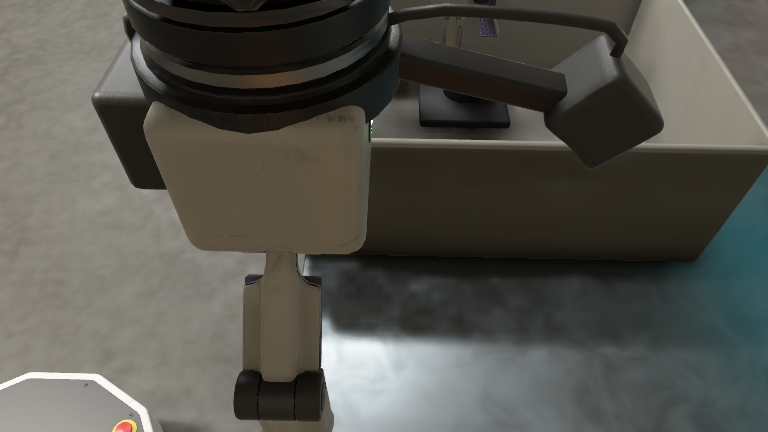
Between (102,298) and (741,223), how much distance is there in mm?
1578

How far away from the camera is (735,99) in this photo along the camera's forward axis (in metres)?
0.571

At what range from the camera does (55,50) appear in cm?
243.1

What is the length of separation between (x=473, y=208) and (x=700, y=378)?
28.3 centimetres

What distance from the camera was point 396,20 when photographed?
0.138 m

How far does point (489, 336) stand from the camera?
581mm

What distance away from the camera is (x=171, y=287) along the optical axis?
1.624 meters

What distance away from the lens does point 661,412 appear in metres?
0.529

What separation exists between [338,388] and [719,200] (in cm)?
43.2

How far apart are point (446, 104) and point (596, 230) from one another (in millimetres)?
304

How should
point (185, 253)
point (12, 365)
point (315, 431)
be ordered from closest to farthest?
point (315, 431) < point (12, 365) < point (185, 253)

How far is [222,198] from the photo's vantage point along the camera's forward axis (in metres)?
0.140

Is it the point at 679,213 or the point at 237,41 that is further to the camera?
the point at 679,213

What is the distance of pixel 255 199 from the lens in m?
0.140

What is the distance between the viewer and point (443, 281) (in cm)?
62.6

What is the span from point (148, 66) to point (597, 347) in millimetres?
552

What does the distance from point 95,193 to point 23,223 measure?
9.07 inches

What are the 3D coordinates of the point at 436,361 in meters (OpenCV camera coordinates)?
(0.054, 0.149, 0.562)

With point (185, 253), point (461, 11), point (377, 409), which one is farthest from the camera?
point (185, 253)

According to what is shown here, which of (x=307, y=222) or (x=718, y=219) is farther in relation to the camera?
(x=718, y=219)

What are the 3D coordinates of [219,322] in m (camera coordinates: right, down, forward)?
(-0.465, 0.301, 1.549)

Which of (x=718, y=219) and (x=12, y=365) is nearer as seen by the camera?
(x=718, y=219)

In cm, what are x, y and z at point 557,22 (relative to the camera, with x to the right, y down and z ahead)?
(4.3, -4.8, 13.5)
